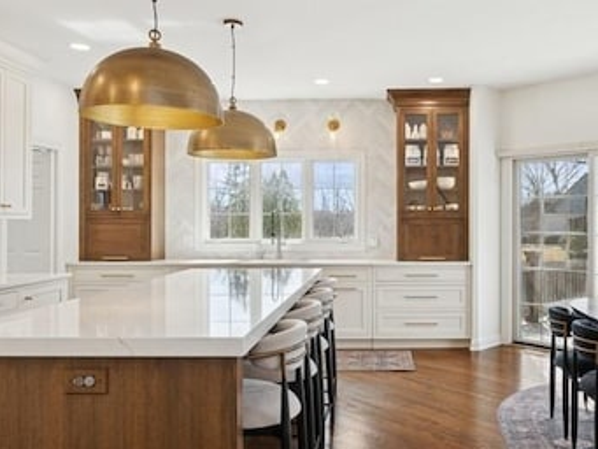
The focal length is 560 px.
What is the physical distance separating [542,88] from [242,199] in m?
3.34

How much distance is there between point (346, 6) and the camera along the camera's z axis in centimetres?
350

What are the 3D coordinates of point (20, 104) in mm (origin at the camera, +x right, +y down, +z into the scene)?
(-2115, -929, 4655)

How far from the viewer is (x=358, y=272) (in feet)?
18.0

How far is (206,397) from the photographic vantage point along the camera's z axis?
1.86 meters

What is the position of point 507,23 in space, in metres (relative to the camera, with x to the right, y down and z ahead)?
(1.43, -1.37, 3.64)

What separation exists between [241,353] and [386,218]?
4.36 metres

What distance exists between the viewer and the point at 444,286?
5390 mm

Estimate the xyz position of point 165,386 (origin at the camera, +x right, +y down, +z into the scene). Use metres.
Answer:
(-0.41, 0.52, 1.87)

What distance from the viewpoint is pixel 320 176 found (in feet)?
20.2

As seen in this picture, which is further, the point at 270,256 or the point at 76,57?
the point at 270,256

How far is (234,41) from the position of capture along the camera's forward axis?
14.0 ft

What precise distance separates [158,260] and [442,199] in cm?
303

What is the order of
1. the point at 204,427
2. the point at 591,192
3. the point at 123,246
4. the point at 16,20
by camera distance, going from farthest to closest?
the point at 123,246, the point at 591,192, the point at 16,20, the point at 204,427

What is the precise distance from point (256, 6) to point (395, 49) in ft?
4.12

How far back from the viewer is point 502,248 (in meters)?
5.52

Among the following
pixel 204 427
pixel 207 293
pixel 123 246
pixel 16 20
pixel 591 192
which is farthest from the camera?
pixel 123 246

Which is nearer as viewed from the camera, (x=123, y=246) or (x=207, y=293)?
(x=207, y=293)

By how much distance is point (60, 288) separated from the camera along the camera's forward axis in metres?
4.82

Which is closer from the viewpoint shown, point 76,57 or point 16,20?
point 16,20

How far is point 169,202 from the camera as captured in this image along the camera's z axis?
20.9 feet

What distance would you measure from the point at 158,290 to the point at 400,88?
344cm

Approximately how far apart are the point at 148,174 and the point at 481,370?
3.83 meters
